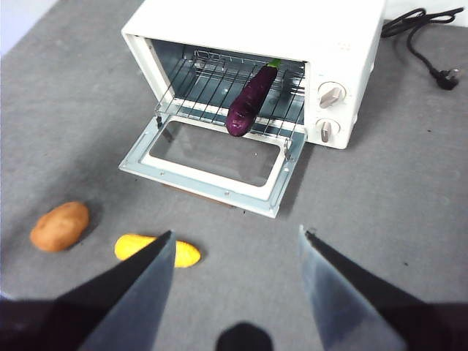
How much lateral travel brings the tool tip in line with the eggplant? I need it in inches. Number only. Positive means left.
-0.3
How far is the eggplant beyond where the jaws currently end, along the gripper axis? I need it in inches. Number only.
14.9
